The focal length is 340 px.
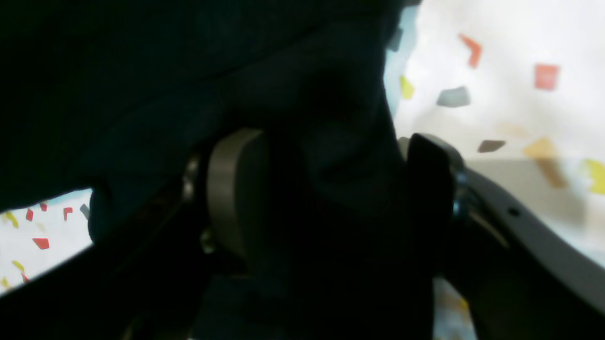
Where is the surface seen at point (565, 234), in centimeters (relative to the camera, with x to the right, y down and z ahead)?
(8.9, 2.2, 10.3)

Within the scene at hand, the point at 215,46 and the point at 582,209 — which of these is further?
the point at 215,46

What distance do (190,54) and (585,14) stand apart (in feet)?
0.425

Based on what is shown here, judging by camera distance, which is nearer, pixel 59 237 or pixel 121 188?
pixel 121 188

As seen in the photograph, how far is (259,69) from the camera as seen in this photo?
11.9 centimetres

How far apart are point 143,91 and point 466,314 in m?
0.152

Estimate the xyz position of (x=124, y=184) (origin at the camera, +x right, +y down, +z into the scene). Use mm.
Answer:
(-78, 6, 155)

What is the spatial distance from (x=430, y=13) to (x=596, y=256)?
9.7 centimetres

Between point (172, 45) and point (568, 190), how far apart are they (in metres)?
0.149

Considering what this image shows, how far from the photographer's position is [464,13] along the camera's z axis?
0.339ft

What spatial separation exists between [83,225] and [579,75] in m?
0.223

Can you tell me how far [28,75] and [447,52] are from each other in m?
0.183

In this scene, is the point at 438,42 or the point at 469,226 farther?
the point at 438,42

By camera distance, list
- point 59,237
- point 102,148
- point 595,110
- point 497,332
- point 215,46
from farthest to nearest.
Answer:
point 59,237, point 102,148, point 215,46, point 595,110, point 497,332

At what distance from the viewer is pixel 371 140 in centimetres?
10.6

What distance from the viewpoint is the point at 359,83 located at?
0.338 feet

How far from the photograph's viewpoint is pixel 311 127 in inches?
4.34

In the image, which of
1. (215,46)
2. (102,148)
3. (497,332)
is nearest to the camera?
(497,332)

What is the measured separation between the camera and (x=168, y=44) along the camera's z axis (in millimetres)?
135

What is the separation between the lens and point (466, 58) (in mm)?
106

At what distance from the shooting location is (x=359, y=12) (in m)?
0.102

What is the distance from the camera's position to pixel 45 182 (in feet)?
0.588

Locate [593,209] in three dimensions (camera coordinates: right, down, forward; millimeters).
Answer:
(94, 12, 99)
